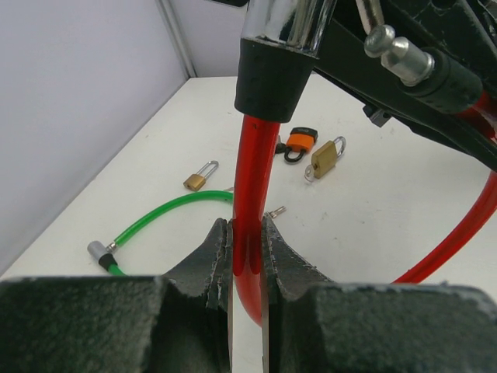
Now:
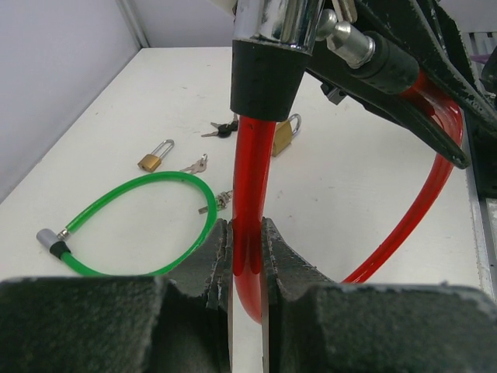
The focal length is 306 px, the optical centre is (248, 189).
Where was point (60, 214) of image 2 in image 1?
[109, 228]
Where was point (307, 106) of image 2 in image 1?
[353, 130]
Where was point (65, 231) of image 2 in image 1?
[113, 244]
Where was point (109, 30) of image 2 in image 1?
[162, 62]
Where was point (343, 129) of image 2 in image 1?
[390, 152]
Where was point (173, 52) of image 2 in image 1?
[219, 81]
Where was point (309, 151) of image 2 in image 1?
[354, 173]
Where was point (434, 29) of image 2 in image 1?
moved
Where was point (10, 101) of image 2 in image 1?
[74, 124]
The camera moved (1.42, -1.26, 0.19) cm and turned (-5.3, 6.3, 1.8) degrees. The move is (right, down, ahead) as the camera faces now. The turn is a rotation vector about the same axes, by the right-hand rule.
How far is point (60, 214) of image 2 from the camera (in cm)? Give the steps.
Same point in image 1: (109, 228)
Lens distortion: small
Without the rotation = (109, 228) rotated by (5.3, -6.3, -1.8) degrees = (68, 206)
Disparity in x = 68 - 60 = 8 px, too small to triangulate
Depth by eye: about 47.5 cm
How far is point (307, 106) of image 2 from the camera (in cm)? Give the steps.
Same point in image 1: (353, 130)
Lens distortion: small
Without the rotation = (353, 130) rotated by (5.3, -6.3, -1.8) degrees = (316, 100)
Disparity in x = 316 - 307 = 9 px, too small to triangulate
Depth by eye: about 53.4 cm
